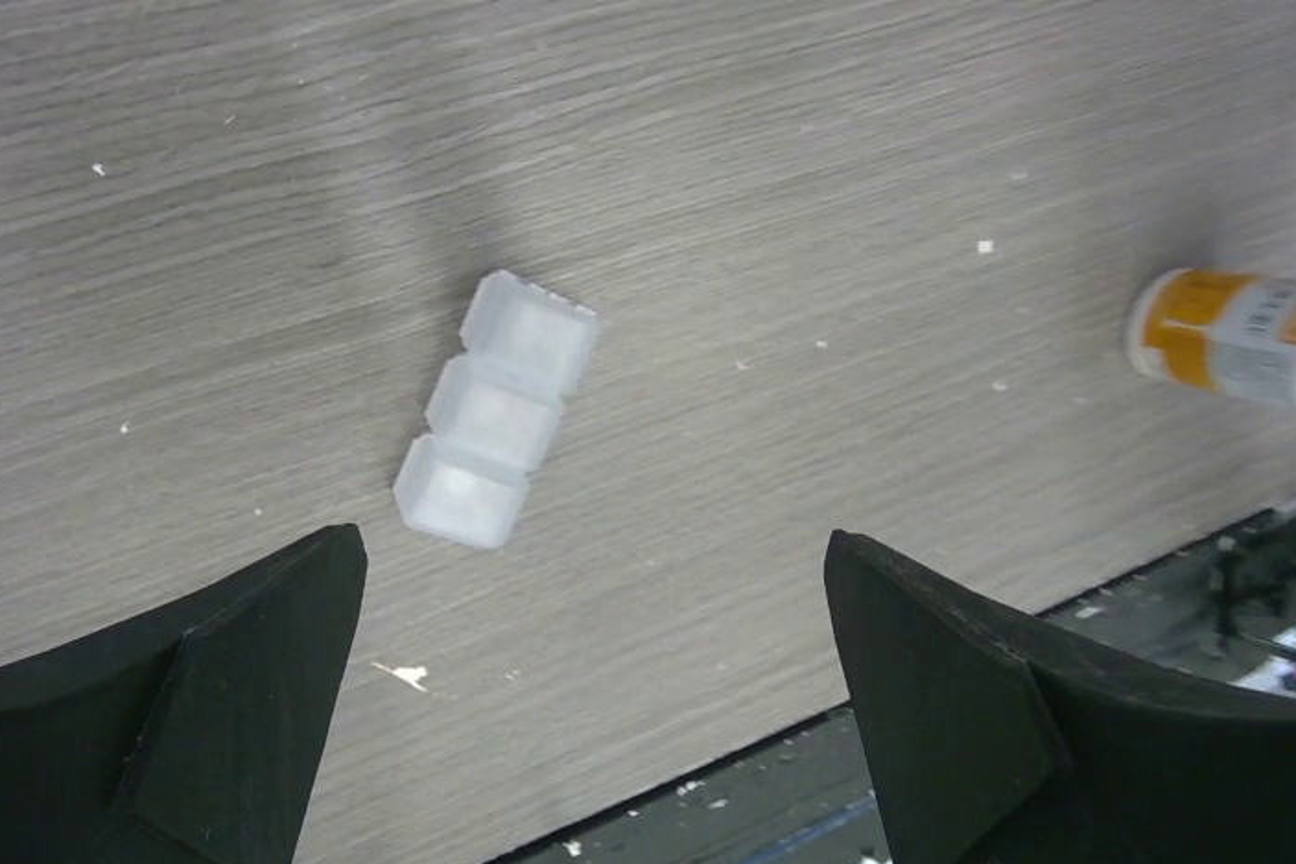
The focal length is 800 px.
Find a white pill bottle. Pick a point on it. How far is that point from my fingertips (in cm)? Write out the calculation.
Where the fingertips would meet: at (589, 542), depth: about 14.9 cm
White pill bottle: at (1248, 336), depth: about 30.9 cm
Forward = object depth - fingertip depth = 30.9 - 14.9 = 16.0 cm
Right of the fingertips: about 25.5 cm
Down from the fingertips: about -6.1 cm
Total distance = sqrt(forward^2 + right^2 + down^2) = sqrt(16.0^2 + 25.5^2 + (-6.1)^2) = 30.7 cm
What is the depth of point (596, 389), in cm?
28.1
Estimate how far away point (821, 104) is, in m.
0.276
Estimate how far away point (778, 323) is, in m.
0.297
